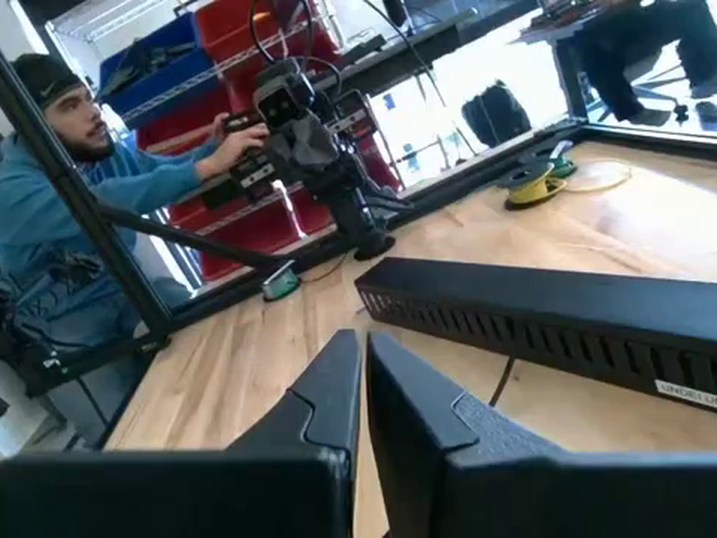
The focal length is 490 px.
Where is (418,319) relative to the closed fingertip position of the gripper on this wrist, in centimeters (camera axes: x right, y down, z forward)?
(5.3, 2.7, 34.4)

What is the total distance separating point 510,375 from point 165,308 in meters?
0.578

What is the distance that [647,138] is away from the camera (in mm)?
633

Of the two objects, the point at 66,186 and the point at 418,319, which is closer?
the point at 418,319

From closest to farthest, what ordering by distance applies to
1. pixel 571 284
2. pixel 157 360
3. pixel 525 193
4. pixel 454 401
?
pixel 454 401 < pixel 571 284 < pixel 525 193 < pixel 157 360

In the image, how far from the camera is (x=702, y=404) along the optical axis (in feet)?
0.907

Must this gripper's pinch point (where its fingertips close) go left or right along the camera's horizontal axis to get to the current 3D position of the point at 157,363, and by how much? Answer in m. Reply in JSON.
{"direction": "left", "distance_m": 0.297}

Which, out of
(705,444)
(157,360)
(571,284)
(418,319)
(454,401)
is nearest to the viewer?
(454,401)

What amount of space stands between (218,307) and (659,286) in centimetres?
63.1

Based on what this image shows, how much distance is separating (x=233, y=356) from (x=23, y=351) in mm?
483

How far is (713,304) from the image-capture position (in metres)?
0.272

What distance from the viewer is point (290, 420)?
0.209 ft

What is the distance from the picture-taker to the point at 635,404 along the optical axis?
0.300 m

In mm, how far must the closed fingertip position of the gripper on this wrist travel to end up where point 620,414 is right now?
253

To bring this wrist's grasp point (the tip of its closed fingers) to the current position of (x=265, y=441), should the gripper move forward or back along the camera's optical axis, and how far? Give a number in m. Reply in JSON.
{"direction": "back", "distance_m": 0.052}

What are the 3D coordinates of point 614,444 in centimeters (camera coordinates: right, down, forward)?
(14.4, 9.9, 28.4)

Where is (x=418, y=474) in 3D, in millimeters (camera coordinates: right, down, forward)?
(8, 29, 69)

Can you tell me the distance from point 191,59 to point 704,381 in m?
2.040

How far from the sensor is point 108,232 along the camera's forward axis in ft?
2.215

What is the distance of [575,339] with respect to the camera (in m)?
0.318

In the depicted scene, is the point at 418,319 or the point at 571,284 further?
the point at 418,319

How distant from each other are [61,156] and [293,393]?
74.4cm

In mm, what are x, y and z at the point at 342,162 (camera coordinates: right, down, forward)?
(-24, -150, 684)

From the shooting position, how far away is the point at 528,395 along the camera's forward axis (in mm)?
343

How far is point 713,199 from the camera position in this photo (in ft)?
1.525

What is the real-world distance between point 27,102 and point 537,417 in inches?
29.09
